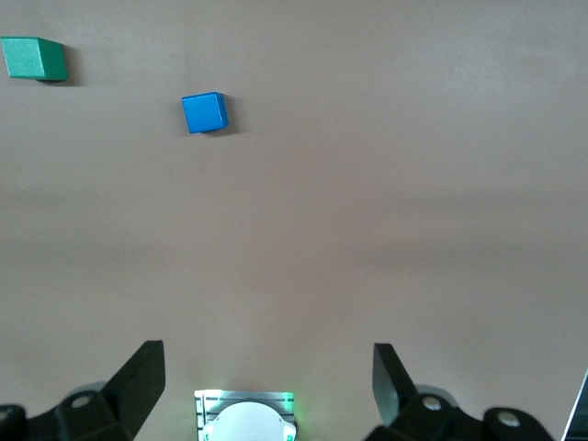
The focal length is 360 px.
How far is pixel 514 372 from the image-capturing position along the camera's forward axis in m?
0.694

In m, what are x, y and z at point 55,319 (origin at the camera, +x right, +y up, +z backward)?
(-0.442, -0.178, -0.646)

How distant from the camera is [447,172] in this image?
22.45 inches

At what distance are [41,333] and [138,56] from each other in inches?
20.89

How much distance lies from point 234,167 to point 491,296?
1.672 ft

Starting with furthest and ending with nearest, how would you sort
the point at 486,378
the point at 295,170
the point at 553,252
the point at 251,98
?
the point at 486,378
the point at 553,252
the point at 295,170
the point at 251,98

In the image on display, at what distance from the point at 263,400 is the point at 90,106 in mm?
615

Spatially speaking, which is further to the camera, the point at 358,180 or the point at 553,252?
the point at 553,252

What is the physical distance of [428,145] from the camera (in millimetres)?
557

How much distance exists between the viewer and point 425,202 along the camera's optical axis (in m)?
0.585

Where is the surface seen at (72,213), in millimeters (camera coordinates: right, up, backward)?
(-372, 14, -584)

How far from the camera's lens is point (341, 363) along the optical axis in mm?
682

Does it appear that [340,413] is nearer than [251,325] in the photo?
No

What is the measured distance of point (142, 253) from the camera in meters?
0.607

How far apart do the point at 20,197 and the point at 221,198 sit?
32.9cm

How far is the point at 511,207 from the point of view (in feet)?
1.932

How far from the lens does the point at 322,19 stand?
0.501 metres

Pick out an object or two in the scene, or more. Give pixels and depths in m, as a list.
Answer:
- blue cube (203,111): 0.492 m
